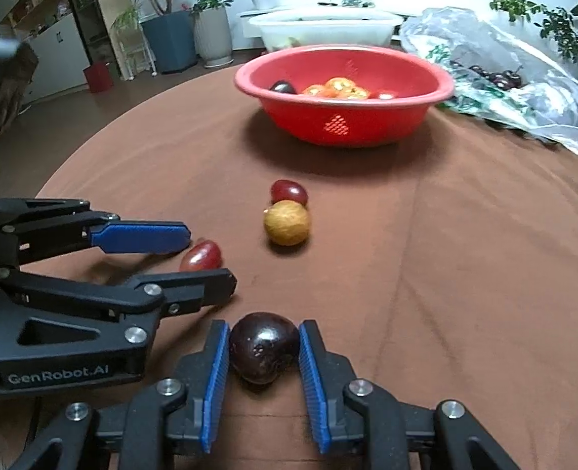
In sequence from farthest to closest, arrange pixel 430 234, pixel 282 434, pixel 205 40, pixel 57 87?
pixel 57 87 → pixel 205 40 → pixel 430 234 → pixel 282 434

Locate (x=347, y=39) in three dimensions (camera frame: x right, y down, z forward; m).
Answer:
(0.075, -0.235, 0.321)

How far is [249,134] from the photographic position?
27.7 centimetres

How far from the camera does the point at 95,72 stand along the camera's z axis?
7.398 ft

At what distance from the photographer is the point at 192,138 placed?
291 mm

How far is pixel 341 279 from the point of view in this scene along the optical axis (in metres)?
0.15

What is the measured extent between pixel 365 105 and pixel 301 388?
15.5cm

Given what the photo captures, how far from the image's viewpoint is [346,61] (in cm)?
29.8

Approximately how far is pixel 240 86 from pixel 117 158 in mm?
159

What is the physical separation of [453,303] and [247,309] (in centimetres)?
10.2

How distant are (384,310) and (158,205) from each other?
0.17m

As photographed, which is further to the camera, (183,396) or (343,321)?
(343,321)

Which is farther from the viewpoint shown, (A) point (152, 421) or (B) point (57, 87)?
(B) point (57, 87)

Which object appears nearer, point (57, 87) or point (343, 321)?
point (343, 321)

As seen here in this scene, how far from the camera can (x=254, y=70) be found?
26.2 cm

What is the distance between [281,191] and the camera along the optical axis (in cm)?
18.5

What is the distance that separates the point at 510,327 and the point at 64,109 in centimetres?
341.7

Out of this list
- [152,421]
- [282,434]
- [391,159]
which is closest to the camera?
[152,421]

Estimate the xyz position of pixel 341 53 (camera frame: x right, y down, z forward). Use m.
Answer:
(0.060, -0.196, 0.296)

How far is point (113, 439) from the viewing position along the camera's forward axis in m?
0.06

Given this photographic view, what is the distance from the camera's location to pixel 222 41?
1989 millimetres

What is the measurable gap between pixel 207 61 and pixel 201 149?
7.548 ft

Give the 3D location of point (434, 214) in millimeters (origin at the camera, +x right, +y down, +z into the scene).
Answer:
(90, -14, 180)
